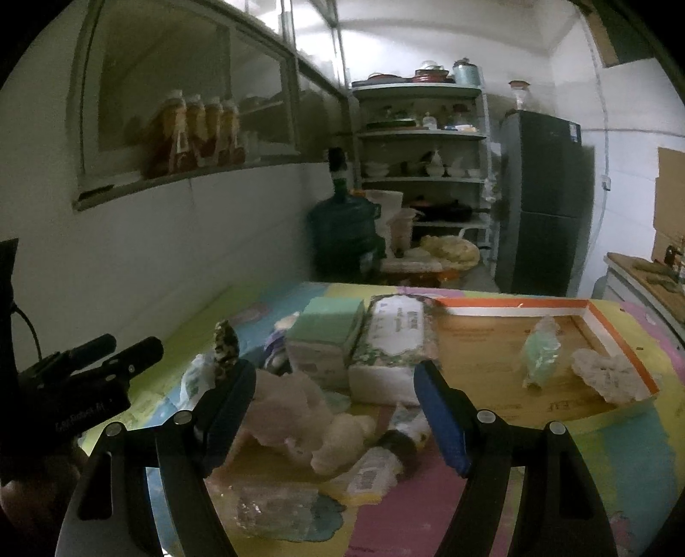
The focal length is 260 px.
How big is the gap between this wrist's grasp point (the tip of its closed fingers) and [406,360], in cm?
11.3

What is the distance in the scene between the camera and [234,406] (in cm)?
8.7

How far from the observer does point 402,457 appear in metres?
0.162

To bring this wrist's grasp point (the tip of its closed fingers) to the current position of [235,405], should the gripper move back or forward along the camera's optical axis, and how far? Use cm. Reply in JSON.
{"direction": "back", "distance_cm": 4.2}

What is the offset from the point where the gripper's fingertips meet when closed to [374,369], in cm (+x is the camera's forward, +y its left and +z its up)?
(9.3, -3.2, -3.0)

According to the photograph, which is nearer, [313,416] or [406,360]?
[313,416]

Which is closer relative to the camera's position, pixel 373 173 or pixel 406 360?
pixel 406 360

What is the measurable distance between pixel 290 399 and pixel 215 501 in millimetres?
123

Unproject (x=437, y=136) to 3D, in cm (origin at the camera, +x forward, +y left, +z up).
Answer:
(159.3, -74.2, 114.8)

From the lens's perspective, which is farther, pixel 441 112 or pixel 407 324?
pixel 441 112

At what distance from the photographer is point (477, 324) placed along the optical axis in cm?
33.6

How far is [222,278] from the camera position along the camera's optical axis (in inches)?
22.33

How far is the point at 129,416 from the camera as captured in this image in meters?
0.233

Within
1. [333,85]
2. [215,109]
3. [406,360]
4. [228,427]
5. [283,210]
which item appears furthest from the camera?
[333,85]

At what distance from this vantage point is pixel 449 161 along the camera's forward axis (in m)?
1.765

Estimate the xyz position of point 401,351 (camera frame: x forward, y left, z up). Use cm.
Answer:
(23.2, -5.9, -5.4)

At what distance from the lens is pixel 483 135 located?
1.400 metres

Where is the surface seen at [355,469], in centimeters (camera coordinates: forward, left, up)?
(16.5, -1.4, -13.2)

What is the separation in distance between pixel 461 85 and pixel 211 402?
7.020 feet

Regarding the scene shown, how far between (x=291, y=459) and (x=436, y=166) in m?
1.942

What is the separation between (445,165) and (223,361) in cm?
200.3

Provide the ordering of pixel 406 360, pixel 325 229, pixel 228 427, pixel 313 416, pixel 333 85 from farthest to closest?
pixel 333 85, pixel 325 229, pixel 406 360, pixel 313 416, pixel 228 427

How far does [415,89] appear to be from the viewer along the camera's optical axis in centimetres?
146.4

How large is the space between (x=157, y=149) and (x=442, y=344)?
59.6 centimetres

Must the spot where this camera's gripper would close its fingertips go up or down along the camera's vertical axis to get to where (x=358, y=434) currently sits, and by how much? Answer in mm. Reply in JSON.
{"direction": "down", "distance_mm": 69}

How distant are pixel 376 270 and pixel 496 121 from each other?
1806 millimetres

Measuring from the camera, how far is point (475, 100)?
144.6cm
